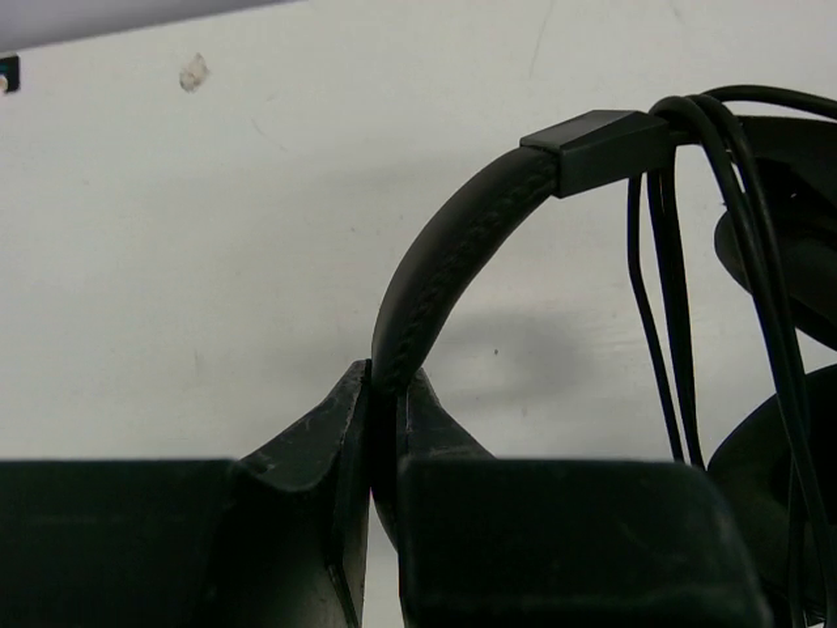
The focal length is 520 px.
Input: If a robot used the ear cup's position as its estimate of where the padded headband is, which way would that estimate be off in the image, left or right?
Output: Right
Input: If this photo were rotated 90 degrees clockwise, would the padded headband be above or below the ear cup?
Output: Above
